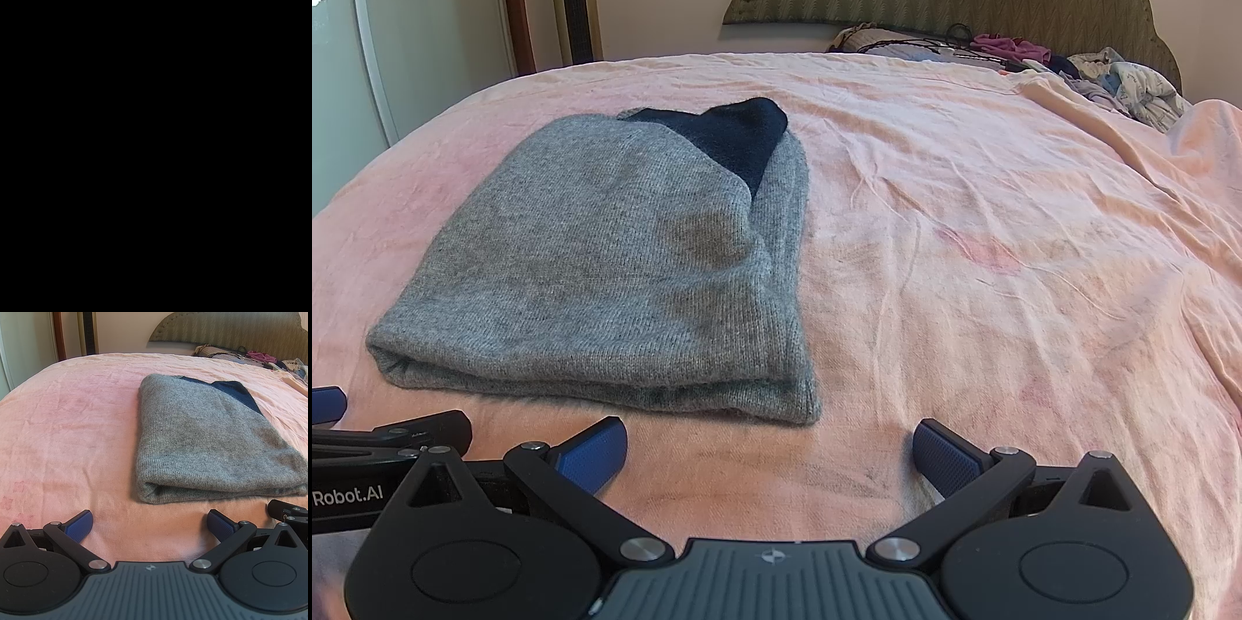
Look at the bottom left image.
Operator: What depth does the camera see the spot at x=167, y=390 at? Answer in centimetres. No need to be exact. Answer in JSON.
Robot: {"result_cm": 21}
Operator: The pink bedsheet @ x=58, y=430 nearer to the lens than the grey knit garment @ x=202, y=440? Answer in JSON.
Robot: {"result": false}
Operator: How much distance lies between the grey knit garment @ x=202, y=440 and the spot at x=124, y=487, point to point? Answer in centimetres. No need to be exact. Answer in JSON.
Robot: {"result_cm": 9}
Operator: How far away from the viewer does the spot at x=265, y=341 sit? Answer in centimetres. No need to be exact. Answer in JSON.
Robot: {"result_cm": 107}
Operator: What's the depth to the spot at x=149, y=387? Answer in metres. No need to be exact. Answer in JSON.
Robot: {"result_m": 0.24}
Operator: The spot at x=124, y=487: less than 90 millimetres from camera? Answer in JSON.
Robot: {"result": false}
